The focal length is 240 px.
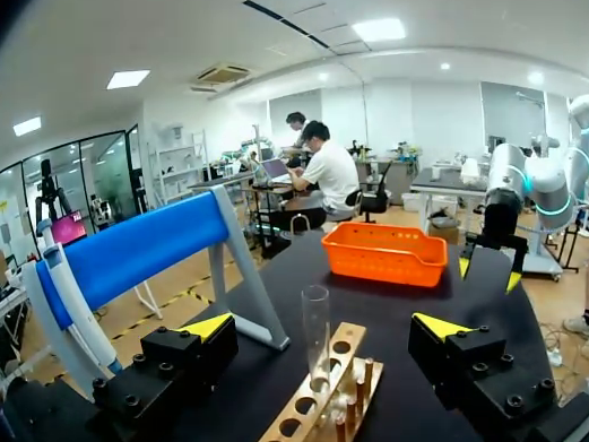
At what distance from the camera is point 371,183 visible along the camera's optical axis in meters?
3.735

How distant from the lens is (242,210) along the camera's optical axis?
441.8 centimetres

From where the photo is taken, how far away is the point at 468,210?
2311mm

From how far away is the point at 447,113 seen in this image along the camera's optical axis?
3.890m

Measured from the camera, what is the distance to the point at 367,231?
25.18 inches

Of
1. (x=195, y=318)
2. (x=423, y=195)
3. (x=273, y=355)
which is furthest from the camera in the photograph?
(x=423, y=195)

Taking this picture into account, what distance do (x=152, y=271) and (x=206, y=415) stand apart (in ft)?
0.714

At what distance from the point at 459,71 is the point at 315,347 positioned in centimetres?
510.8

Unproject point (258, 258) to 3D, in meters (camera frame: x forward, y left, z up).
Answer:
(2.501, 0.385, -0.391)

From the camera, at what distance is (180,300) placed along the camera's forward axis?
6.056 ft

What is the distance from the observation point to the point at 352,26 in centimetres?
217.4

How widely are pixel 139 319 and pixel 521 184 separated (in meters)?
2.347

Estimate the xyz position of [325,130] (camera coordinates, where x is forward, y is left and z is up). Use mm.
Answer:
(2033, -260, 813)

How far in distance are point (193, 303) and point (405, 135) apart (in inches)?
192.42

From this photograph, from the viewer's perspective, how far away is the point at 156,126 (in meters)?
3.984

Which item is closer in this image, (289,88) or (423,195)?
(423,195)

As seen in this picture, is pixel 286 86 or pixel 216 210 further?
pixel 286 86
